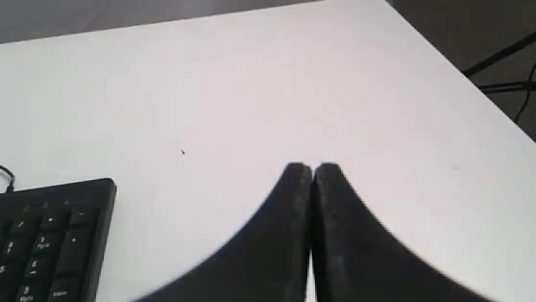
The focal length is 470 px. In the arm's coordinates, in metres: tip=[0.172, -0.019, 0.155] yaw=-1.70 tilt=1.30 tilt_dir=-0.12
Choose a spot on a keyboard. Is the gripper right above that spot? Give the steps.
Keyboard: at (54, 228)
Where the gripper would land: below the image
Gap right in the image ≈ -0.183 m
Gap up in the image ≈ 0.136 m
Image right, in the arm's axes = (cos(yaw), sin(yaw)) = (cos(-1.70), sin(-1.70)) = (-0.129, -0.992)
Image up, in the arm's axes = (-sin(yaw), cos(yaw)) = (0.992, -0.129)
Move = gap right * image right + gap up * image up = -0.183 * (-0.129, -0.992) + 0.136 * (0.992, -0.129) = (0.159, 0.164) m
New position = tip + move = (0.172, -0.019) + (0.159, 0.164) = (0.331, 0.145) m
Length of the move = sqrt(0.159^2 + 0.164^2) = 0.228 m
Lined up (within 0.02 m)? 0.228 >= 0.02, so no
